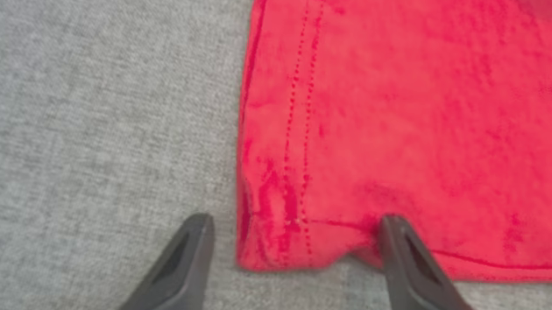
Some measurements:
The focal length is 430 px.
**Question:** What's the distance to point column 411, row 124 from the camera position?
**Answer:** Its depth is about 12.5 centimeters.

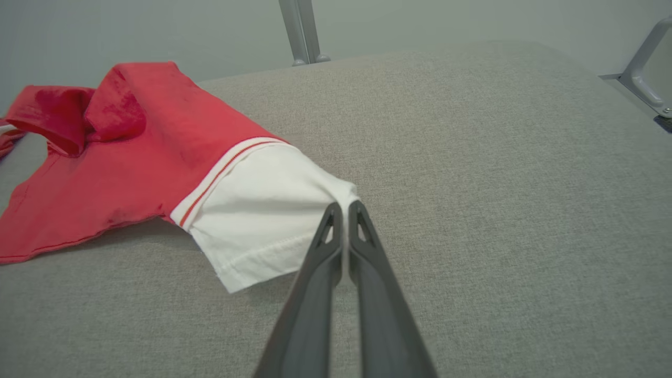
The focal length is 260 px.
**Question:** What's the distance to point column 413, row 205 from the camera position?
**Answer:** Its depth is about 21.4 centimeters.

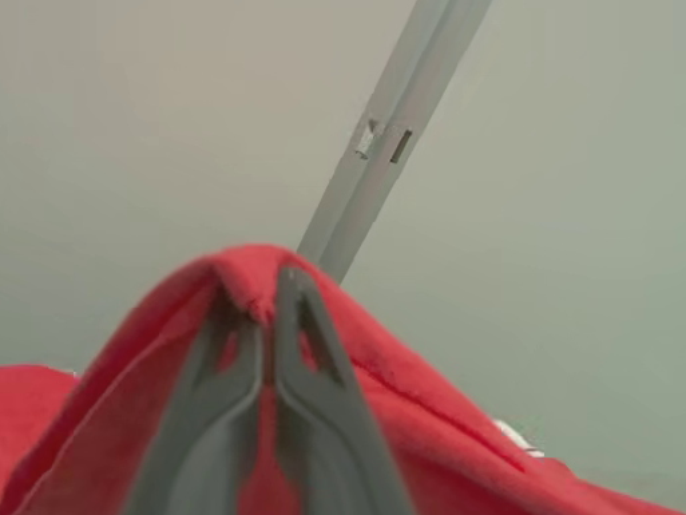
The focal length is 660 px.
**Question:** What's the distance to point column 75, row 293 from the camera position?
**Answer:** Its depth is about 59.5 centimeters.

